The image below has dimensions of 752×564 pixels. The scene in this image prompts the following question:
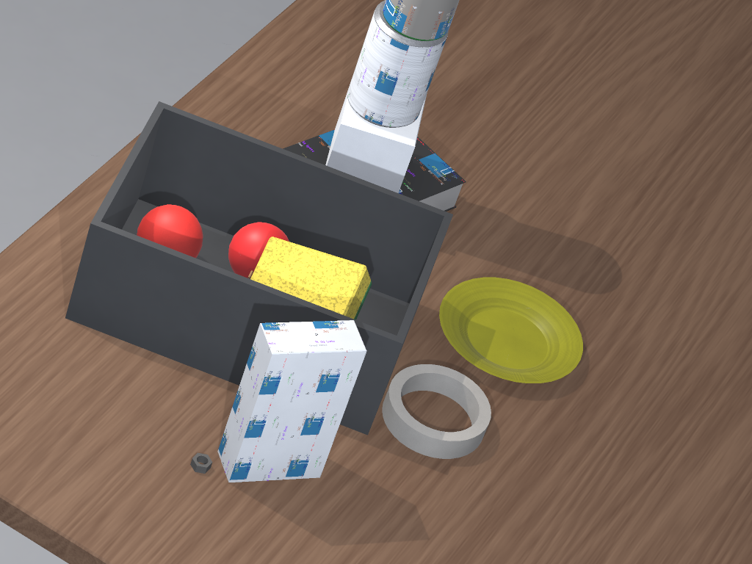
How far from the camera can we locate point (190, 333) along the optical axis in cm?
256.0

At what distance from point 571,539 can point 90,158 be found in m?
1.417

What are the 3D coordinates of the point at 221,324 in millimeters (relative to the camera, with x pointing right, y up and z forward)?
(-140, -38, 2544)

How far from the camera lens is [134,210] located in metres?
2.719

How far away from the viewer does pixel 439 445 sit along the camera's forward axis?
2.572 meters

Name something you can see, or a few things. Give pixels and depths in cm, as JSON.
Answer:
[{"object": "plate", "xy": [511, 330], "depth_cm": 273.6}, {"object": "nut", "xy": [203, 460], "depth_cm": 249.6}]

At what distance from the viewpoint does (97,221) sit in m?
2.514

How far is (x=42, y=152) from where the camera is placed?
377.0cm

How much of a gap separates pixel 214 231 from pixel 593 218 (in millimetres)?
423

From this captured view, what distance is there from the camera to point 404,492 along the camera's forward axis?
8.331 ft

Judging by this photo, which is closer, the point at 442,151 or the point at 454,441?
the point at 454,441

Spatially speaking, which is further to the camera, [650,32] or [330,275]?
[650,32]

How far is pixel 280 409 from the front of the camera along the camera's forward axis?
243.9cm

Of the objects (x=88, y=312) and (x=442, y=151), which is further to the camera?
(x=442, y=151)

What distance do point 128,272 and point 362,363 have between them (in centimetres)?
25.0

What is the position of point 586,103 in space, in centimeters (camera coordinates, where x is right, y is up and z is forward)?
(22.9, 19.4, 304.9)

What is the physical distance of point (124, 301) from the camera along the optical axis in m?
2.556

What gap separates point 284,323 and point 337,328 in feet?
0.156
